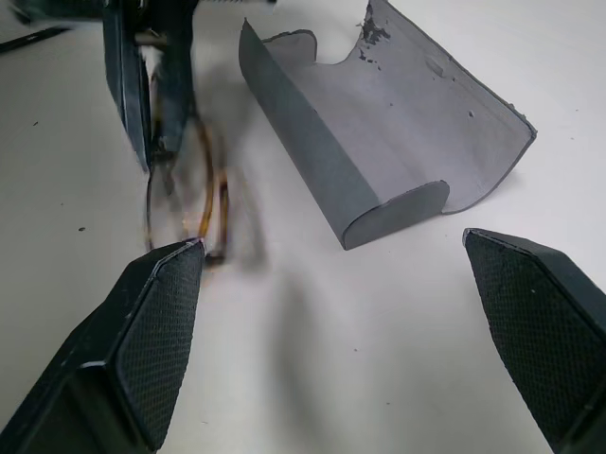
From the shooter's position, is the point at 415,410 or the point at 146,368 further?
the point at 415,410

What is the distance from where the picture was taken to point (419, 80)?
0.23 meters

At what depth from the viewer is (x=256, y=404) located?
134 mm

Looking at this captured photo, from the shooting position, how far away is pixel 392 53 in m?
0.24

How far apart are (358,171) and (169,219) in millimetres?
90

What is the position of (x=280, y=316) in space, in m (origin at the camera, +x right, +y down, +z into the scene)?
(-0.007, 0.037, 0.154)

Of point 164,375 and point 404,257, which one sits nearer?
point 164,375

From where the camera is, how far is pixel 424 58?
21.7cm

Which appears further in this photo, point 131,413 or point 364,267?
point 364,267

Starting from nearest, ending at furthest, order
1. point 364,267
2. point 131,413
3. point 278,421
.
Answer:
1. point 131,413
2. point 278,421
3. point 364,267

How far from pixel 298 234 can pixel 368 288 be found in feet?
0.14

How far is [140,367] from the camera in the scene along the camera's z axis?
63 mm

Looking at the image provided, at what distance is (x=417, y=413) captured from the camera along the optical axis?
5.17 inches

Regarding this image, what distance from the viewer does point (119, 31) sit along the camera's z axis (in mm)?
144

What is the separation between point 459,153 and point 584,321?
16.9cm

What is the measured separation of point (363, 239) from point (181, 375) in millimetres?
112

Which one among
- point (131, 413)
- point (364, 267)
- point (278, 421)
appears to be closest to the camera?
point (131, 413)

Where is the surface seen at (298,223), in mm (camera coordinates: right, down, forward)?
(0, -1, 184)

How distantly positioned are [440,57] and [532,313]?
6.98 inches

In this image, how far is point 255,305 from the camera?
156 mm

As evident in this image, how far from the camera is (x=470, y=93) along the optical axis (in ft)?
0.64

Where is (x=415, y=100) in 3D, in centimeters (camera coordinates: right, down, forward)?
(7.3, -7.8, 23.3)

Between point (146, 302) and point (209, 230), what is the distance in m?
0.11
